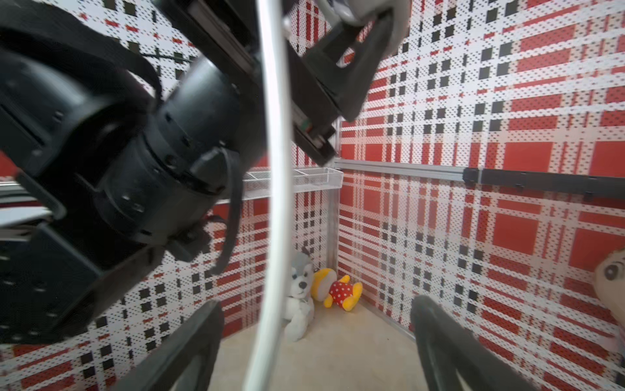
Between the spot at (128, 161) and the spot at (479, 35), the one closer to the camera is the spot at (128, 161).
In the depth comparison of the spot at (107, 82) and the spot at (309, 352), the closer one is the spot at (107, 82).
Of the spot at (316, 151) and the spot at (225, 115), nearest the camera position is the spot at (225, 115).
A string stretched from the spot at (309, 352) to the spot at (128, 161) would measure 62.5 centimeters.
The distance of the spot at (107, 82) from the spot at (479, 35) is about 64.1 centimeters.
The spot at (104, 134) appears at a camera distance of 11.8 centimeters.
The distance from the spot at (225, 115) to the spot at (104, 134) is 7.3 centimeters.
